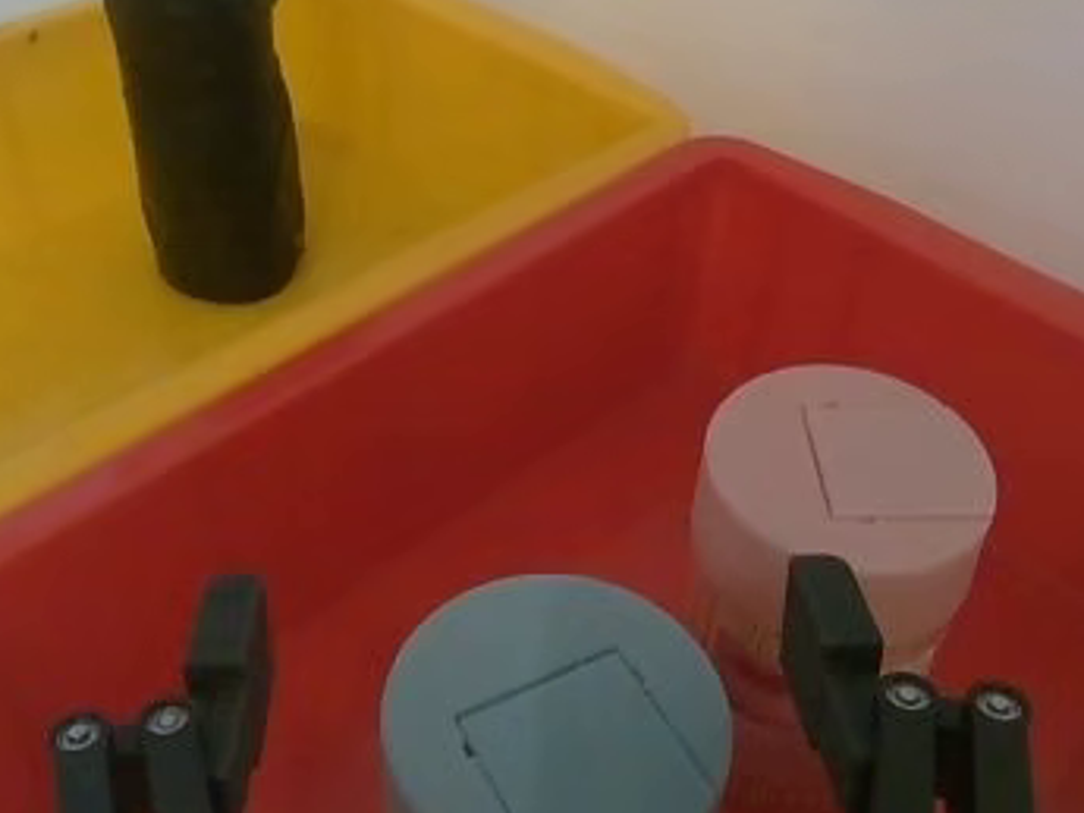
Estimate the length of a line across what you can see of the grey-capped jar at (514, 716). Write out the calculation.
Real size: about 5.0 cm
Edges: (381, 718), (730, 714)
Size in the image = sqrt((730 - 381)^2 + (718 - 714)^2) = 349 px
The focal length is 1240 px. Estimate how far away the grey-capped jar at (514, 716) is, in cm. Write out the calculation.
Depth = focal length * real size / size in the image = 1240 * 5.0 / 349 = 17.8 cm
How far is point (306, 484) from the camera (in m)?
0.259
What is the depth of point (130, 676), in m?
0.248
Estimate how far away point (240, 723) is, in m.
0.151
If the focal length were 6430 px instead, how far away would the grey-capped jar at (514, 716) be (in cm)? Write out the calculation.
Depth = focal length * real size / size in the image = 6430 * 5.0 / 349 = 92.1 cm
